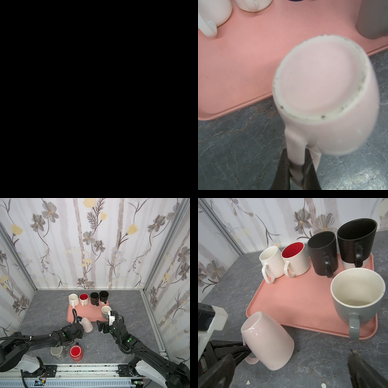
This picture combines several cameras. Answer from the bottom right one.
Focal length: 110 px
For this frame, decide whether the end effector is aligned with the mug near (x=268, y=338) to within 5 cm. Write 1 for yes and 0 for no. 0
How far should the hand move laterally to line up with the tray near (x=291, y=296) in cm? Right 0.6 cm.
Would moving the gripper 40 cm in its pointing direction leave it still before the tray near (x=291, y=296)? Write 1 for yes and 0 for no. 0
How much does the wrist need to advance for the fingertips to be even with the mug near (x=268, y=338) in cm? ~9.7 cm.
